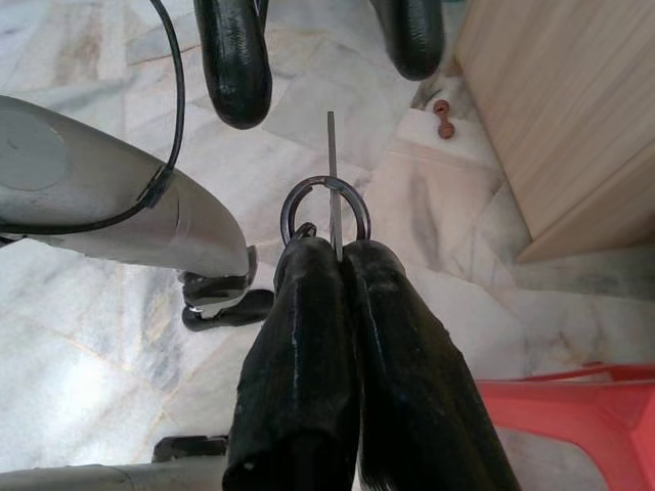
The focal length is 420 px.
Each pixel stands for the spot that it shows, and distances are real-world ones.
How far would I have to move to get from the point at x=192, y=255 to the point at x=411, y=226 in a straight line? Roughly is fine. Reply in plain English.
Answer: Just about 618 millimeters.
Can you tell how far the point at x=251, y=144 is from the camera? Roughly is fine. Reply in plain English.
Answer: Around 1018 millimeters.
Camera-to-point at x=479, y=21 range? Roughly is fine. Reply in plain English.
Answer: Maybe 892 millimeters.
Depth estimate for the point at x=133, y=311, please. Roughly is fine. Reply in plain English.
Answer: Depth: 851 millimeters.
